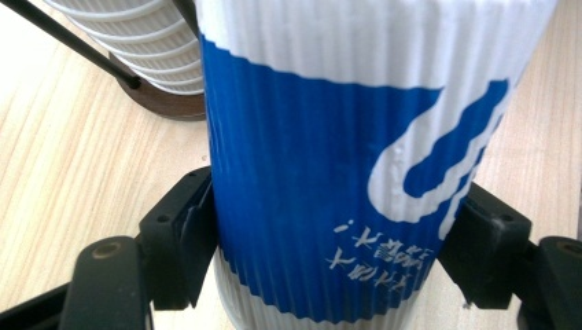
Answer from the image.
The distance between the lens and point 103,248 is 2.5 inches.
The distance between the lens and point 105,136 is 7.7 inches.
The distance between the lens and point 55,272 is 7.2 inches.
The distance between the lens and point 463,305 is 6.8 inches.
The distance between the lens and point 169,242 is 2.6 inches.
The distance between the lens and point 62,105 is 7.9 inches.
